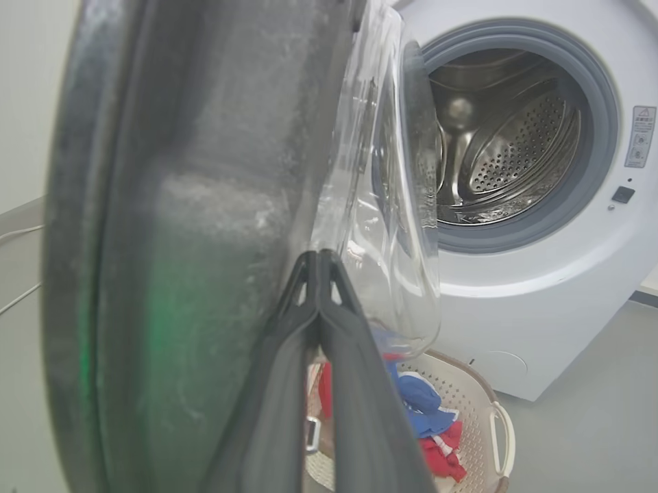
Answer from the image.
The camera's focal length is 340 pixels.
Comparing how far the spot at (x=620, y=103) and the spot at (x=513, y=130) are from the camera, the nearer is the spot at (x=620, y=103).
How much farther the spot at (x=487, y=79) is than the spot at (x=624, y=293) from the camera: 8.2 in.
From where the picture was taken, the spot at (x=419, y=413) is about 21.5 in away.
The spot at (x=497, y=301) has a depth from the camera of 23.1 in.
